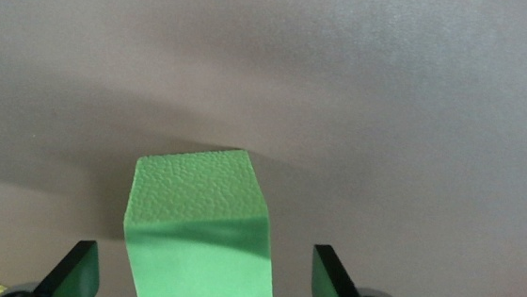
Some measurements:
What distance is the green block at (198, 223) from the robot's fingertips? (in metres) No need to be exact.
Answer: 0.03 metres.
